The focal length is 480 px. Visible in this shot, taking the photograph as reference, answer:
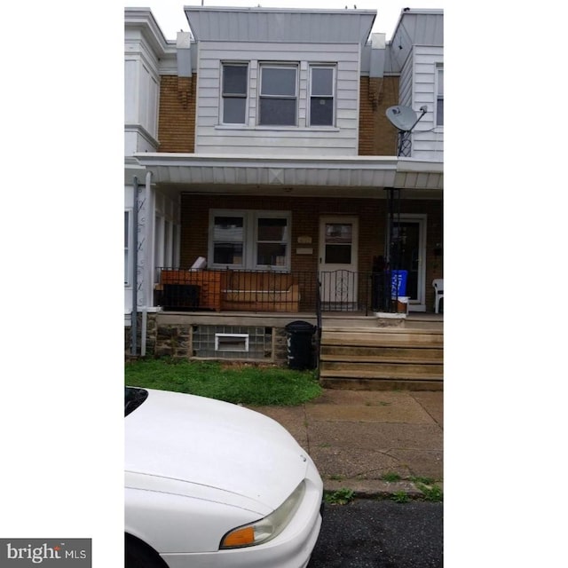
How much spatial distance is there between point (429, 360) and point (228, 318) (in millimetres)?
3486

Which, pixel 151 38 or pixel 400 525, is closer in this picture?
pixel 400 525

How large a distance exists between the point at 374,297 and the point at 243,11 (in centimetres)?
657

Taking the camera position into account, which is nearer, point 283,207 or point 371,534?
point 371,534

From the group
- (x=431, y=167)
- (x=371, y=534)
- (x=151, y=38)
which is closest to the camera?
(x=371, y=534)

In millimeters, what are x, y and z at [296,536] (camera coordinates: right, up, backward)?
(60, -1183, -2250)

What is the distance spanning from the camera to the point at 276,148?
1035cm

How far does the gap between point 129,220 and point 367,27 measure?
6.43m

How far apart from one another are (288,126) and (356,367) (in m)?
5.66

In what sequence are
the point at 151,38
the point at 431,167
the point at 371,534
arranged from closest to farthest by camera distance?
the point at 371,534, the point at 431,167, the point at 151,38

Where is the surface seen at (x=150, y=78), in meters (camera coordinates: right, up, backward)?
(-2.84, 4.37, -10.22)

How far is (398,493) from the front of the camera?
12.7 feet

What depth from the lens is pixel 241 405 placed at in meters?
6.15

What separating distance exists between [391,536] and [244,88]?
9.51 m

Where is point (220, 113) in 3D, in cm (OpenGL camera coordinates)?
(-138, 373, -1048)

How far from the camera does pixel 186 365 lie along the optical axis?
8195 mm

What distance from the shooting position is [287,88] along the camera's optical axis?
1045 cm

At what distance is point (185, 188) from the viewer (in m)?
10.3

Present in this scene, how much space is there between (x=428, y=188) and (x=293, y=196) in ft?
10.3

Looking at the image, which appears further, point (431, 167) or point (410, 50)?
point (410, 50)

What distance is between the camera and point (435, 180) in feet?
27.5

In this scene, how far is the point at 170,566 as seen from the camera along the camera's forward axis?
2041 mm

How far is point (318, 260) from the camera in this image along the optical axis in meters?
10.7
